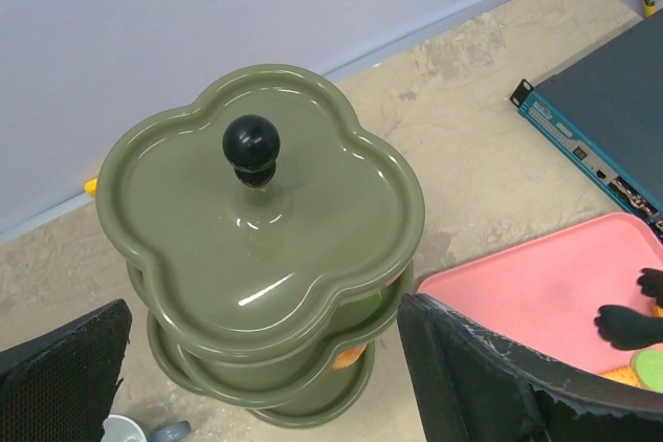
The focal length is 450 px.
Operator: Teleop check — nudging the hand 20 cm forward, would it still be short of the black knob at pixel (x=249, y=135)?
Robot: no
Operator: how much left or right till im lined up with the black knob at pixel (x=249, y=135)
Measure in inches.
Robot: 0.6 in left
